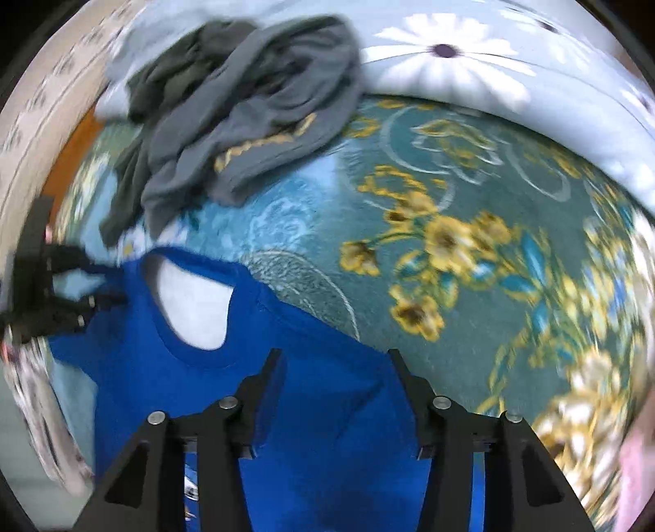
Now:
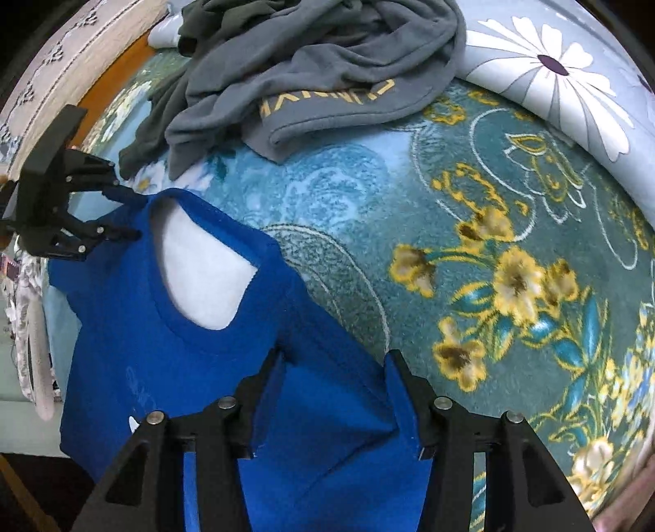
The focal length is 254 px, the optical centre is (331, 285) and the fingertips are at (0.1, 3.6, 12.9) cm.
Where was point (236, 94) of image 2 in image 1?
[192, 157]
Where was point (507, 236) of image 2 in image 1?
[429, 209]
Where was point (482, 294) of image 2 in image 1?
[419, 260]
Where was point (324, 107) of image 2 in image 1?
[263, 152]
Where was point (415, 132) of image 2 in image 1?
[338, 152]
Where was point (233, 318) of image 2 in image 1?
[226, 334]
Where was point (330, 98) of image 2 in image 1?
[267, 143]
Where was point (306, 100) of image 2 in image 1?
[248, 150]
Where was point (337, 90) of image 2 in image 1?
[271, 135]
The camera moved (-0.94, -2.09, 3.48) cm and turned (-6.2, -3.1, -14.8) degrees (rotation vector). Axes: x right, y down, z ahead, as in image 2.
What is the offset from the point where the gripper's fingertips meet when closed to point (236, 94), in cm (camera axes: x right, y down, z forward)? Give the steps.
In image 1: (192, 157)
Lens distortion: too large to triangulate
Estimated depth ≈ 13.4 cm
Right of the camera ≈ -6.9 cm
Down from the camera ≈ -13.7 cm
Offset = (right, down, depth) − fingertips = (-6.9, -13.7, 13.4) − (0.1, 3.6, 12.9) = (-7.0, -17.3, 0.5) cm
Would closing now pinch that exact spot? no
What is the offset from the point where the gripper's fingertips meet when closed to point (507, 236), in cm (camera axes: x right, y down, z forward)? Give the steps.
In image 1: (429, 209)
Lens distortion: too large to triangulate
Estimated depth ≈ 11.5 cm
Right of the camera ≈ 9.8 cm
Down from the camera ≈ -2.7 cm
Offset = (right, down, depth) − fingertips = (9.8, -2.7, 11.5) − (0.1, 3.6, 12.9) = (9.7, -6.3, -1.4) cm
Would closing now pinch that exact spot? no
